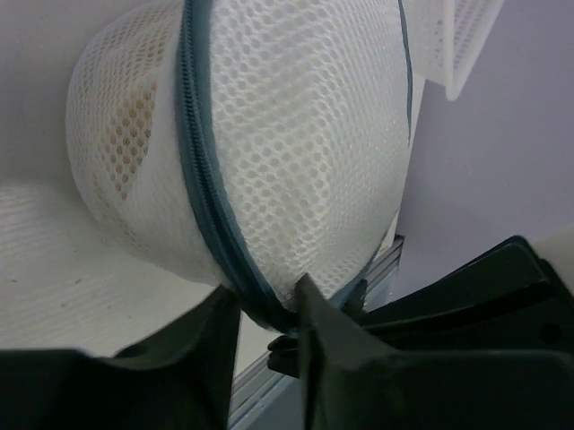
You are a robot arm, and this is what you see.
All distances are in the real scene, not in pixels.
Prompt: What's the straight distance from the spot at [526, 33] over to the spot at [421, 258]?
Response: 0.454 m

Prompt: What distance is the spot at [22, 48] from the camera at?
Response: 0.159 m

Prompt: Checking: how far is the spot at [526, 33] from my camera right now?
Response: 0.568 m

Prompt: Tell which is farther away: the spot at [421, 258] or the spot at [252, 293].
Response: The spot at [421, 258]

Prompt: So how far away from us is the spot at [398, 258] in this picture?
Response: 0.796 m

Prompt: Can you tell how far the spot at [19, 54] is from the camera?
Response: 0.158 m

